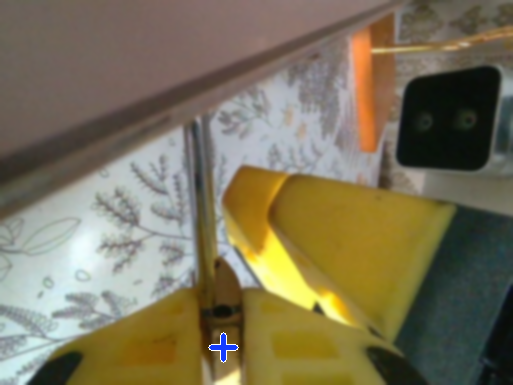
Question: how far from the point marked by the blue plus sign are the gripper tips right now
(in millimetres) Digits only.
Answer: 11

